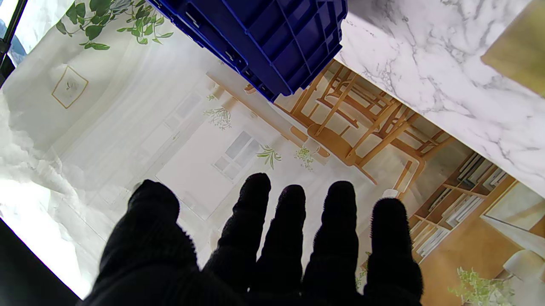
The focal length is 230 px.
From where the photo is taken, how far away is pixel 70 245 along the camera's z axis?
2.503 ft

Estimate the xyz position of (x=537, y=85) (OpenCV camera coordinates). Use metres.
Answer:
(0.160, -0.046, 0.134)

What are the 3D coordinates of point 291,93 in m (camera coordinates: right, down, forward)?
(0.027, -0.080, 0.268)

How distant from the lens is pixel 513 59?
0.133m

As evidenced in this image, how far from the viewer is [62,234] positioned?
76.5 cm

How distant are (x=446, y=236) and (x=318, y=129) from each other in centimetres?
47.2

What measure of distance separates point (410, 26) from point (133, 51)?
32.66 inches

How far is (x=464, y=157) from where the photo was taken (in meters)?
0.631

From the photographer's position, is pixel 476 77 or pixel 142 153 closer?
pixel 476 77

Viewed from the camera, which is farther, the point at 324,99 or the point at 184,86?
the point at 184,86

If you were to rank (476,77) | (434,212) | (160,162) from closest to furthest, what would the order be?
1. (476,77)
2. (434,212)
3. (160,162)

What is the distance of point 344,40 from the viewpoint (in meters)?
0.357

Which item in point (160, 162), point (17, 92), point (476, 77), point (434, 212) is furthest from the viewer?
point (17, 92)

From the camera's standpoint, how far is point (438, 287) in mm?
650

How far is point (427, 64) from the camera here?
0.880ft

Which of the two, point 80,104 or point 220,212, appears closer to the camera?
point 220,212

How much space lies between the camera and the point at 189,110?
2.526 ft

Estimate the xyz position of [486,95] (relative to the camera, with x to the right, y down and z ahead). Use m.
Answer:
(0.233, -0.071, 0.244)

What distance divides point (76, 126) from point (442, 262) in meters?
1.219

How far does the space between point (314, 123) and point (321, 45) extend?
1.656 ft

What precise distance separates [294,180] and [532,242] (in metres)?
0.644

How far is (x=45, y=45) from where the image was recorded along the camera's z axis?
0.797 metres

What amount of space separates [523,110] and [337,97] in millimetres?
514
